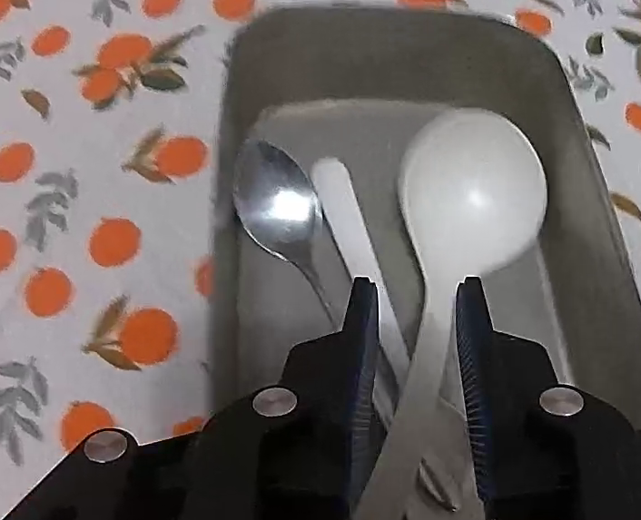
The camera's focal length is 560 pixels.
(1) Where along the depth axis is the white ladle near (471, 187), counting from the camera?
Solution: 19 cm.
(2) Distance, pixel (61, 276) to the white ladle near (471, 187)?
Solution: 16 cm.
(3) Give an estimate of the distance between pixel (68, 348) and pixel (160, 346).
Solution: 4 cm.
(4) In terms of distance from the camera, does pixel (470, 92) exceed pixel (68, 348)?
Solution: Yes.
